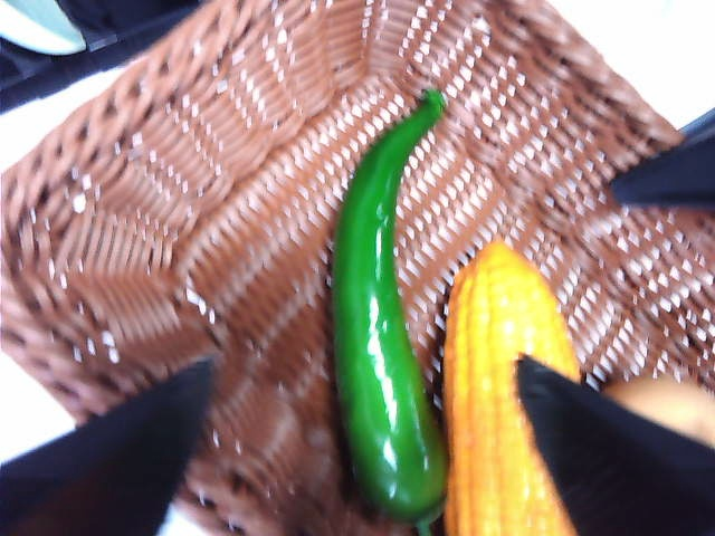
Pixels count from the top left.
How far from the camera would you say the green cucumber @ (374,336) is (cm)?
19.9 centimetres
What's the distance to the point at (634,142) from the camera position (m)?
0.222 metres
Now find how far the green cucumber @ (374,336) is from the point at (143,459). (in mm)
127 millimetres
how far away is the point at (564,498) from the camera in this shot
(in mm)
84 millimetres
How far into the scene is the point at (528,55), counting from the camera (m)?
0.222 metres
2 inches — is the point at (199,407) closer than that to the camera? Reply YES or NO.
NO
